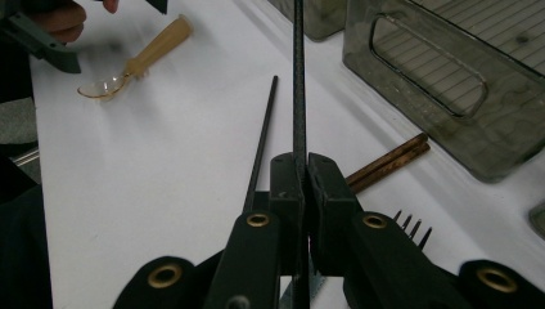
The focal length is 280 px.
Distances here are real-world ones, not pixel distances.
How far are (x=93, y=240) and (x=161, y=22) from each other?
0.250m

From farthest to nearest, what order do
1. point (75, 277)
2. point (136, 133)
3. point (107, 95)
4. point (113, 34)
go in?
1. point (113, 34)
2. point (107, 95)
3. point (136, 133)
4. point (75, 277)

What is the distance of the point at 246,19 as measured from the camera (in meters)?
0.301

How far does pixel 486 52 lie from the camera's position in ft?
0.426

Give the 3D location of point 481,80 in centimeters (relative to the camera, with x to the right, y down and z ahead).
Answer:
(10.5, -3.7, 13.9)

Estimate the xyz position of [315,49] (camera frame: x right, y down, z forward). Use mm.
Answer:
(40, -98, 260)

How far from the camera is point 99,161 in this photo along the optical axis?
22.7 centimetres

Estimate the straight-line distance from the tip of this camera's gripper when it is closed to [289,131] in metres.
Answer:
0.105

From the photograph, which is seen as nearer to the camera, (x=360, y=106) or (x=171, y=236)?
(x=171, y=236)

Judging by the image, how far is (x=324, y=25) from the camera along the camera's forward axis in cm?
25.1

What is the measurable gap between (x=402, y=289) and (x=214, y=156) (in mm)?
179

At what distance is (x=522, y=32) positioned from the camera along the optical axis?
23.3 centimetres

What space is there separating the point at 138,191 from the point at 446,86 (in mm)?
245

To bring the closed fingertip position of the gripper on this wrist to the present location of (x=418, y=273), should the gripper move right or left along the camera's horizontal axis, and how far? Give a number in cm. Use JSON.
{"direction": "right", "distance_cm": 1.8}

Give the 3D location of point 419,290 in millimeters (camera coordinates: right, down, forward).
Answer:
(25, 23, 47)

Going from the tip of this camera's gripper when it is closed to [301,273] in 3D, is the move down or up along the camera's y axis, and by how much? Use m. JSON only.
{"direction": "down", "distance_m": 0.026}

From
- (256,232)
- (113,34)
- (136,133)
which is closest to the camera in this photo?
(256,232)

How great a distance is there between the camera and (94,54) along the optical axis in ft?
1.008

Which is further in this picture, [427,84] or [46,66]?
[46,66]

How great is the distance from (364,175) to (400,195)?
0.025 meters

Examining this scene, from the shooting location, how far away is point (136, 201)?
202mm

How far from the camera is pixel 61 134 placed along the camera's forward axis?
0.249 m

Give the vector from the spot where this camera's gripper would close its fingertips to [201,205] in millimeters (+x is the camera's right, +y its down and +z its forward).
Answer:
(-58, 28, 80)

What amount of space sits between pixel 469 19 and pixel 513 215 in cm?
18.6

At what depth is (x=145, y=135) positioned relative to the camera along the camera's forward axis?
9.24 inches
